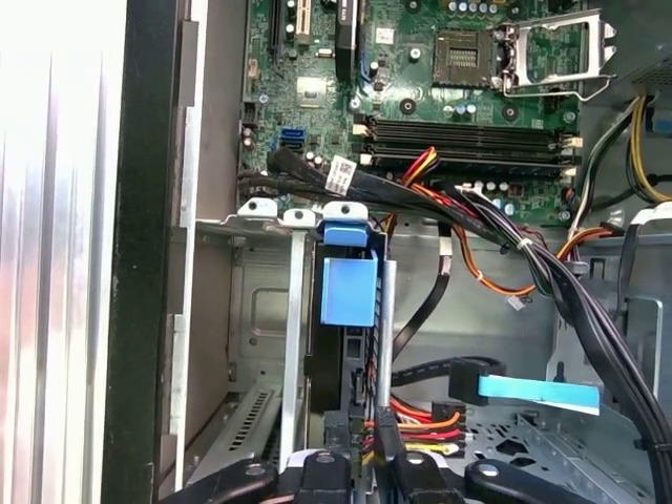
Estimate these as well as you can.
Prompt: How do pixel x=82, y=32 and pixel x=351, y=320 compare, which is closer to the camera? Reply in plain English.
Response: Pretty sure it's pixel x=351, y=320.

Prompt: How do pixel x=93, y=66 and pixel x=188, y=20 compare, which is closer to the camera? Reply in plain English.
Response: Pretty sure it's pixel x=188, y=20.

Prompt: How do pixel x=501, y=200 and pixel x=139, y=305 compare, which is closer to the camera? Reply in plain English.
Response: Pretty sure it's pixel x=139, y=305.

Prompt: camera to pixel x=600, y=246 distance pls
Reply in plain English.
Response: Its depth is about 26.4 centimetres.

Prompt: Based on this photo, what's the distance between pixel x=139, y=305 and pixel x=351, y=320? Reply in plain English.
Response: About 7.8 centimetres.

